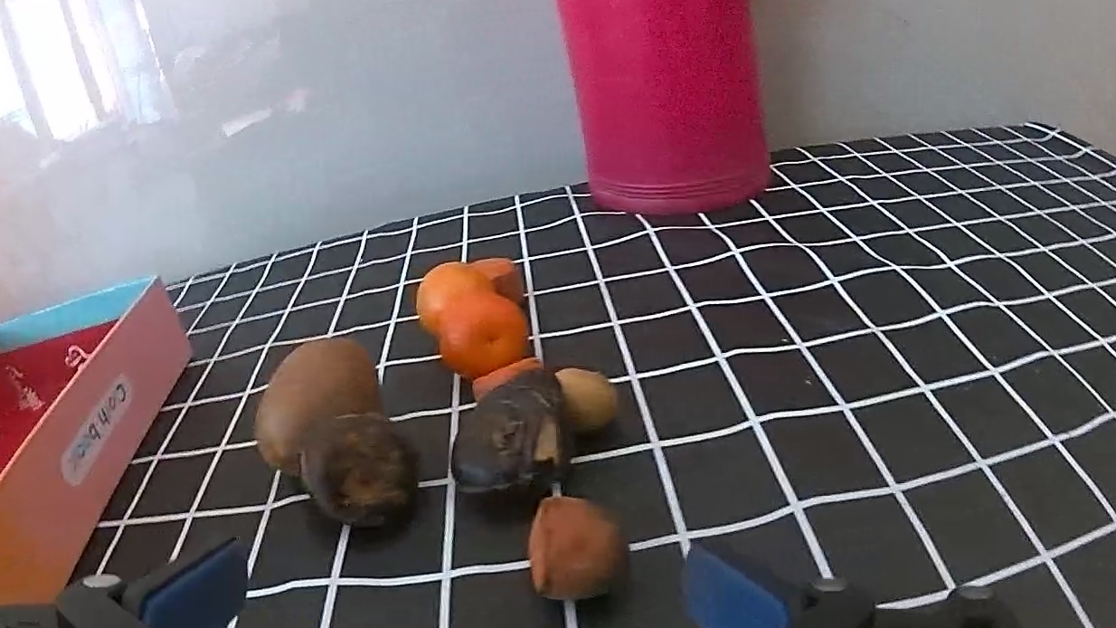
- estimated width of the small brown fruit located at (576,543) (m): 0.028
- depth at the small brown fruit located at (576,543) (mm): 180
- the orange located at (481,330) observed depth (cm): 28.6
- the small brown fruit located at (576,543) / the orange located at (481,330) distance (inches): 5.0
